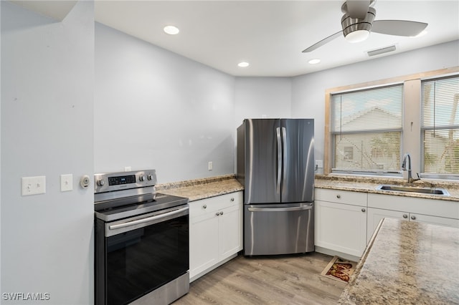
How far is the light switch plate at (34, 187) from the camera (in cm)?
145.7
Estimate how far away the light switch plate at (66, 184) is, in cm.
159.0
